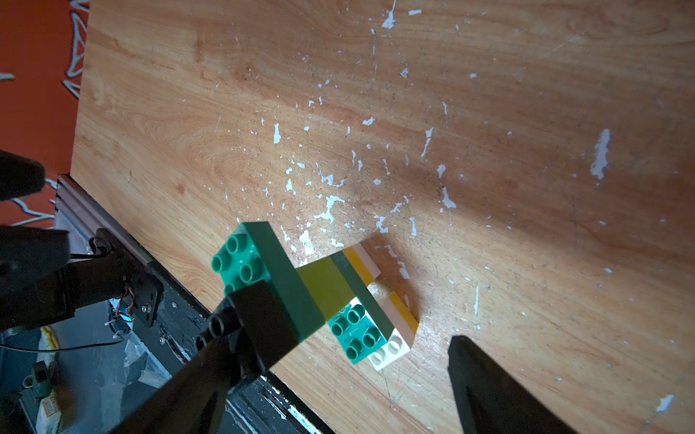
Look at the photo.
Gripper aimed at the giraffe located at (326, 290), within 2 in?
yes
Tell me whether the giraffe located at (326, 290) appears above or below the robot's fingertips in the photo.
above
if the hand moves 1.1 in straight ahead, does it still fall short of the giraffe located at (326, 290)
yes
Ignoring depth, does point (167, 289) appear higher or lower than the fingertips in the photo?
higher
